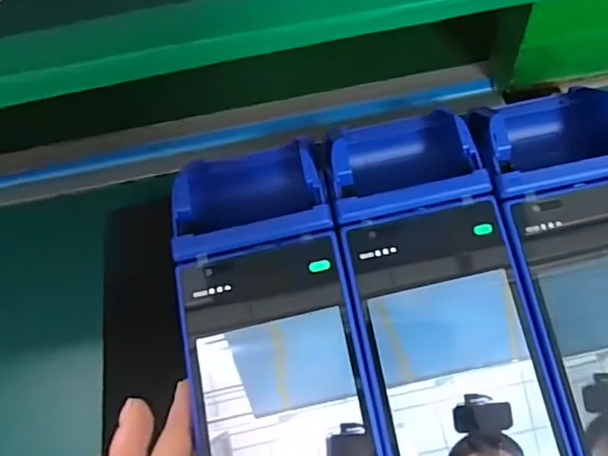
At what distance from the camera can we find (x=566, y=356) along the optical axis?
25.3 centimetres

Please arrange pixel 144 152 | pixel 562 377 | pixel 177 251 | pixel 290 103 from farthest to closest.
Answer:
pixel 144 152
pixel 290 103
pixel 177 251
pixel 562 377

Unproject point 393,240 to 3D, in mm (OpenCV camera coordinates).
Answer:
(45, 6, 276)

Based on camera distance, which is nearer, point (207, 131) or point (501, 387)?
point (501, 387)

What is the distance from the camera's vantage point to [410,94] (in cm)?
36.7

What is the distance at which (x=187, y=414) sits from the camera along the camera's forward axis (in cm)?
27.4

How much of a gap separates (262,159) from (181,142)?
10.1cm

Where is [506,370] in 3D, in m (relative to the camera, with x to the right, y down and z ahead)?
(0.094, 0.065, 0.257)

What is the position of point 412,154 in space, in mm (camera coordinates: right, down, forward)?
(62, -42, 308)

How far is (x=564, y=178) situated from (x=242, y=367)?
182mm

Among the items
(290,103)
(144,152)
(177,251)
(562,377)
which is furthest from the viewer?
(144,152)

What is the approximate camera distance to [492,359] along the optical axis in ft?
0.854

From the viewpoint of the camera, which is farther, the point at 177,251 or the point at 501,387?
the point at 177,251

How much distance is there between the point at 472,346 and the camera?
263 mm

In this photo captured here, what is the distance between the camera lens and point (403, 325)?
0.268 metres

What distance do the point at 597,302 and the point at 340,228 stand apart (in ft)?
0.415

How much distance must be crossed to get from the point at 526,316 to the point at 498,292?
0.017 m

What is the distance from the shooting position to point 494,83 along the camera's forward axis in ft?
1.162

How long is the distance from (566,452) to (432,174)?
0.478ft

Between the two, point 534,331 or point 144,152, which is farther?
point 144,152

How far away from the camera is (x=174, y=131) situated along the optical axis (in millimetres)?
394

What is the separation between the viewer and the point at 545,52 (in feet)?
1.031

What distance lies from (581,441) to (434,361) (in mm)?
71
